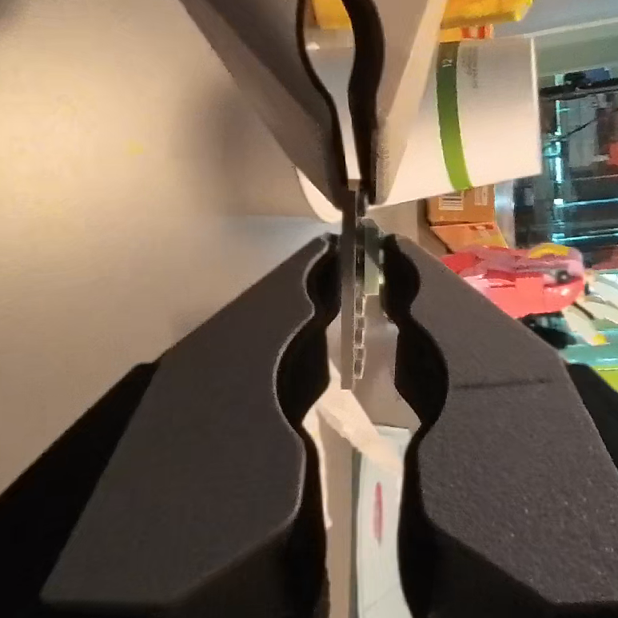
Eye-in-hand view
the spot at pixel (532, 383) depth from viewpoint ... 9 cm
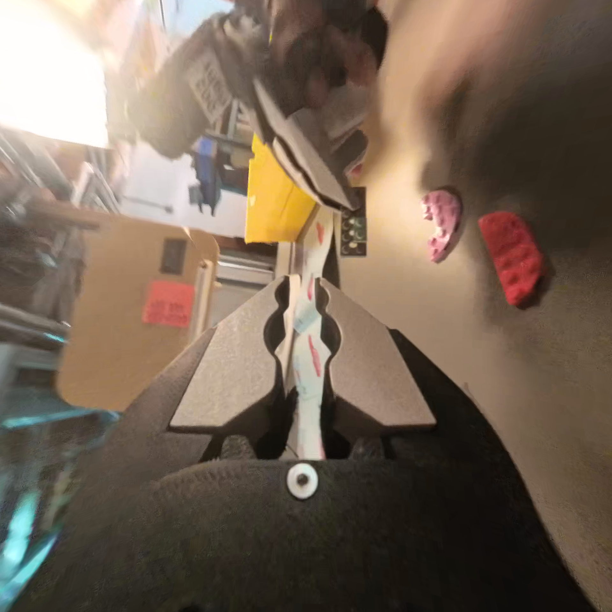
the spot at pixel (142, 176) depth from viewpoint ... 480 cm
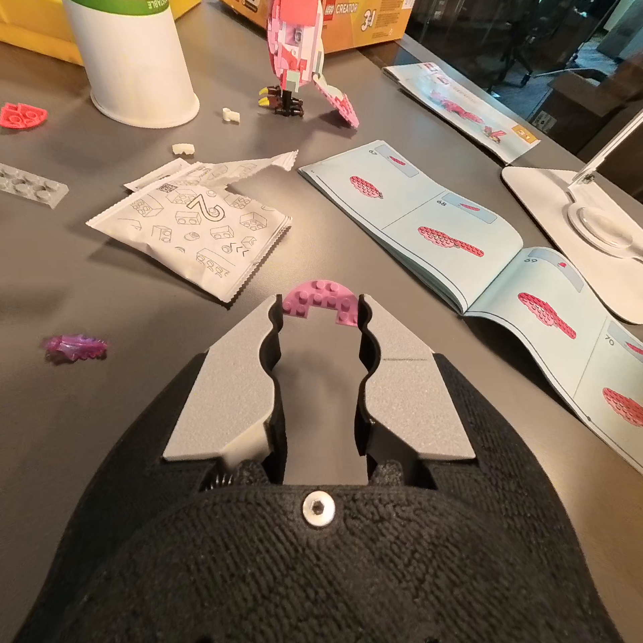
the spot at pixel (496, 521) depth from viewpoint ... 5 cm
